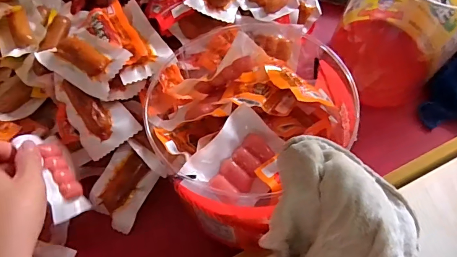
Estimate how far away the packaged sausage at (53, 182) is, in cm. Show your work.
Endpoints: (29, 134), (73, 218)
Actual size ≈ 9.6 cm
Apparent size = √((73 - 29)² + (218 - 134)²) = 95 px
Focal length ≈ 380 px
Depth = focal length × actual size / apparent size = 380 × 9.6 / 95 = 38.4 cm
